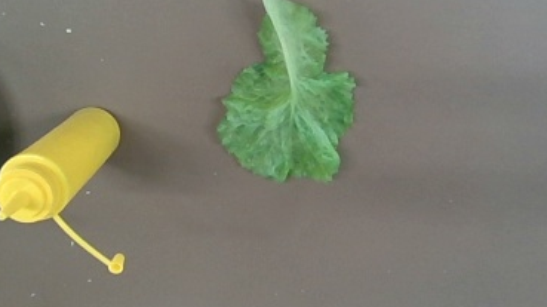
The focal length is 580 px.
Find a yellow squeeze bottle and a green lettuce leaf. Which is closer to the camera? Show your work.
Yellow squeeze bottle: pixel (42, 178), depth: about 36.9 cm
Green lettuce leaf: pixel (288, 109), depth: about 48.7 cm
Compare the depths: 36.9 < 48.7
Closer to the camera: yellow squeeze bottle
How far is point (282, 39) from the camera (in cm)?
45.7
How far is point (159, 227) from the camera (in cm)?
54.2
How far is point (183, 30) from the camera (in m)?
0.49
